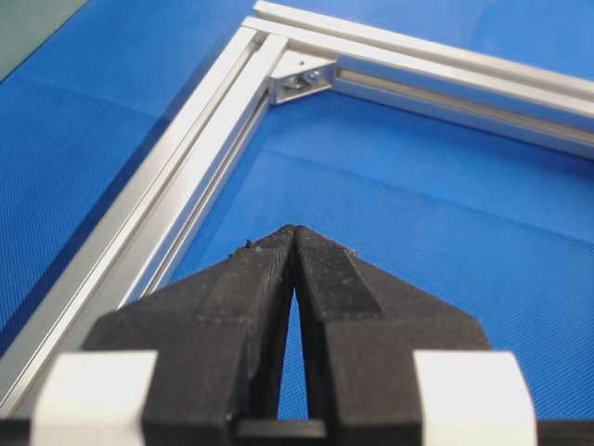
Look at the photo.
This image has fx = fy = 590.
The spot at (154,107) is at a depth of 0.31m.
The spot at (118,106) is at a depth of 0.31m.
The spot at (63,200) is at a depth of 0.27m.
The spot at (543,265) is at a depth of 0.27m.
The spot at (450,394) is at a depth of 0.06m.
The spot at (24,195) is at a depth of 0.27m.
The depth of the spot at (160,280) is 0.23m.
Between the spot at (450,394) and the spot at (543,265), the distance is 0.23m.
